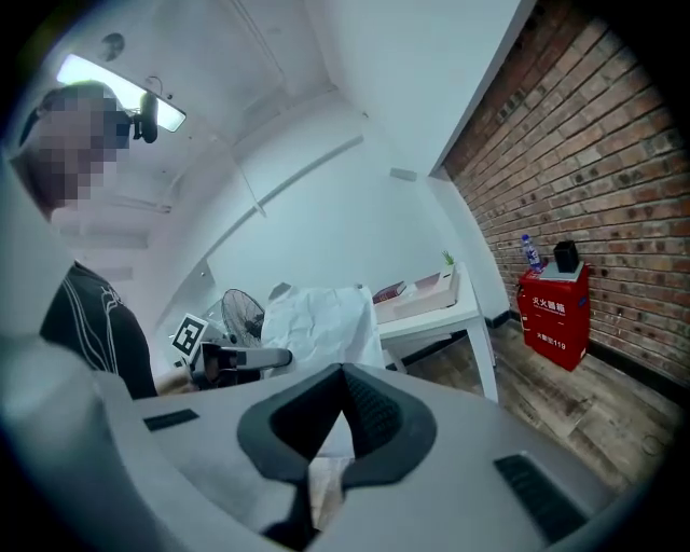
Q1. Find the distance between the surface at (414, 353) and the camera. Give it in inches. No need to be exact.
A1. 55 in

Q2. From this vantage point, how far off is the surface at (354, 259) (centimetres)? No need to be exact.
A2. 137 cm

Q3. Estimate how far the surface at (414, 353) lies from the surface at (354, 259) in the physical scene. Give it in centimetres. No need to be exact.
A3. 105 cm

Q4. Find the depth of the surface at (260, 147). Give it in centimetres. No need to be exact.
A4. 139 cm

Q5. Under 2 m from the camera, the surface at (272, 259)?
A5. Yes

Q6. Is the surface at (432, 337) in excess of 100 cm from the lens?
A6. No

